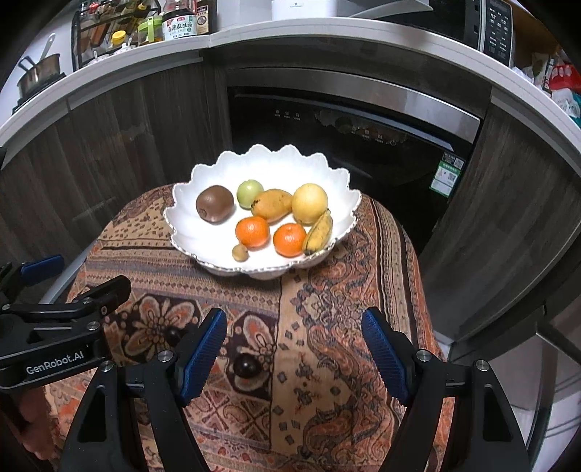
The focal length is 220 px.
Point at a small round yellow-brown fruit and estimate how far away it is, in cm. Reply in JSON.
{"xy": [309, 199], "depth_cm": 32.0}
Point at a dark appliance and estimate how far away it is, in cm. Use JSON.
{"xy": [404, 145], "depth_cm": 35.2}
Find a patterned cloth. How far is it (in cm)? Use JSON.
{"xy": [317, 409], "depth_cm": 18.6}
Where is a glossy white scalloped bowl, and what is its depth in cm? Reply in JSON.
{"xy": [285, 169], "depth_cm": 40.0}
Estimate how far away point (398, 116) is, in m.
0.322
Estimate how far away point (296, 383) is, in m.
0.206
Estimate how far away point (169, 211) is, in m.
0.285
